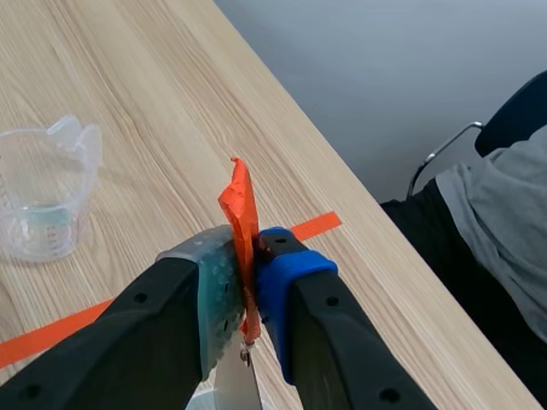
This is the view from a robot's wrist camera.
From where this photo was taken, how far away is pixel (453, 38)?
(A) 9.7 cm
(B) 20.2 cm
(C) 42.1 cm
(D) 87.7 cm
(D) 87.7 cm
Is pixel (174, 110) less than 90 cm out from the lens?
(A) No
(B) Yes
(B) Yes
In this picture, how far from the camera is pixel (453, 3)?
(A) 83.4 cm
(B) 136.0 cm
(A) 83.4 cm
Who's farther from the camera here, pixel (439, 124) or pixel (349, 266)?
(A) pixel (439, 124)
(B) pixel (349, 266)
(A) pixel (439, 124)
How far into the scene is pixel (537, 271), counting from the camera?
(A) 42.1 cm
(B) 66.9 cm
(C) 106.4 cm
(B) 66.9 cm
